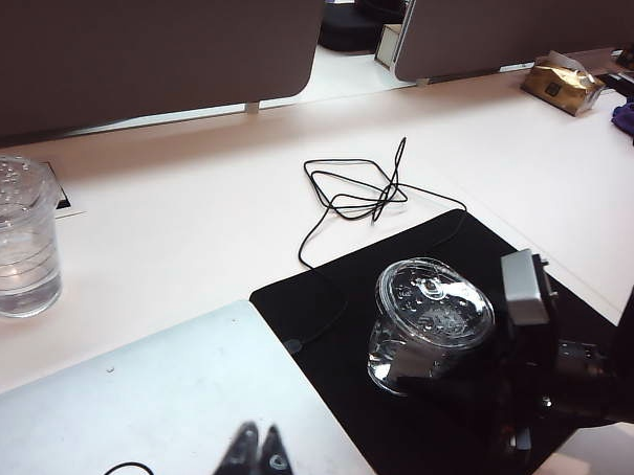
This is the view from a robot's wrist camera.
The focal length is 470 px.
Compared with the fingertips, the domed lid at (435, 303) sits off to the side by 111 millimetres to the right.
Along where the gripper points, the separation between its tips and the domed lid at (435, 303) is 255 millimetres.
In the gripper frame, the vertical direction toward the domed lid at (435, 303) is down.
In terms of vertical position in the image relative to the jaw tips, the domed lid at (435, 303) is further up.
